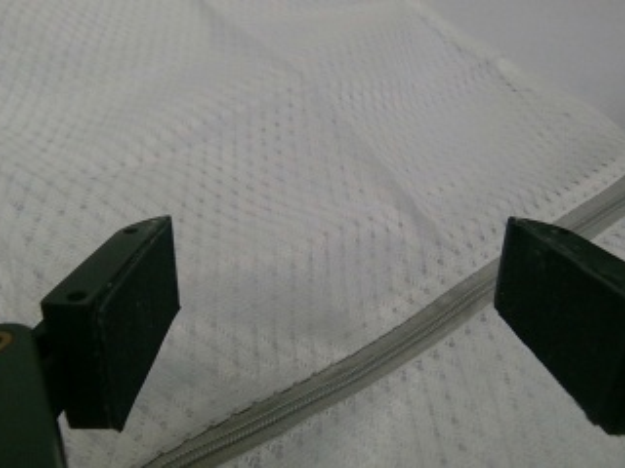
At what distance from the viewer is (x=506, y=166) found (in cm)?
21.6

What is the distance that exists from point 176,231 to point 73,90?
3.76 inches

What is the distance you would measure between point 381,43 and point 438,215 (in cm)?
13.3

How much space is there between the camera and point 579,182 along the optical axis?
0.713 feet

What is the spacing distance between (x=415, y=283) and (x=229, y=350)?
7.3cm

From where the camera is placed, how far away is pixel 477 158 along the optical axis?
217 millimetres

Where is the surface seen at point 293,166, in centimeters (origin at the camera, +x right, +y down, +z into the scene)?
(-0.9, -3.0, 18.9)

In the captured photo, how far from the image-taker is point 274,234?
168 millimetres

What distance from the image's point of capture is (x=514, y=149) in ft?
0.741

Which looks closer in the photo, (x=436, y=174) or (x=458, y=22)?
(x=436, y=174)

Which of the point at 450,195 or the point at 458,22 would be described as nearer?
the point at 450,195

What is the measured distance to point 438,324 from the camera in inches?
6.17

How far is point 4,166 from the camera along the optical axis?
165mm

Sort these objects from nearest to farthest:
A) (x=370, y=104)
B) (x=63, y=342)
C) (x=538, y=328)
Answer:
(x=63, y=342) → (x=538, y=328) → (x=370, y=104)

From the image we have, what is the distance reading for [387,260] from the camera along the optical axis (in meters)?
0.168

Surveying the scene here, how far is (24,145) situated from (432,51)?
232 millimetres

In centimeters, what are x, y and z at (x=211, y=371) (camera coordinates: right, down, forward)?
(-3.2, 4.4, 13.5)
